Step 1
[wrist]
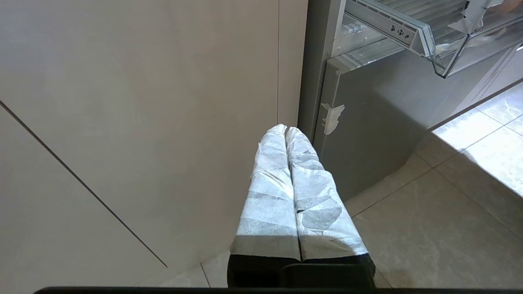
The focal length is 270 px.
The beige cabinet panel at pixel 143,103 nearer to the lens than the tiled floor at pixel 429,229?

Yes

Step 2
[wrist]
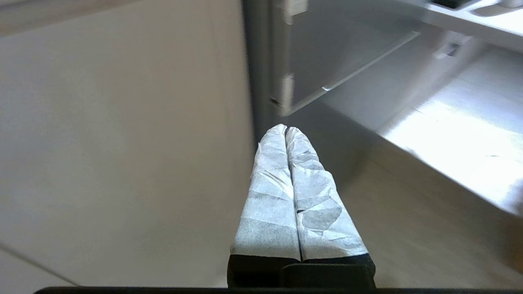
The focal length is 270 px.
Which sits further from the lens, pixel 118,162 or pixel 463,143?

Pixel 463,143

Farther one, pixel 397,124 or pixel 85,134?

Pixel 397,124

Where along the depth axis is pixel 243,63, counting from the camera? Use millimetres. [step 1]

524 millimeters

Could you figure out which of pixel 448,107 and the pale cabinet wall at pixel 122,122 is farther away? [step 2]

Pixel 448,107

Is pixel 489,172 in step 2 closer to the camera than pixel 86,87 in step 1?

No

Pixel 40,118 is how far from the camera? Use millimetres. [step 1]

401 millimeters

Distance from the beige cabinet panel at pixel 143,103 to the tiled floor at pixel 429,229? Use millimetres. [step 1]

1266 millimeters

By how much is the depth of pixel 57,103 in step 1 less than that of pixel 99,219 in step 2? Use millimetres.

129 millimeters

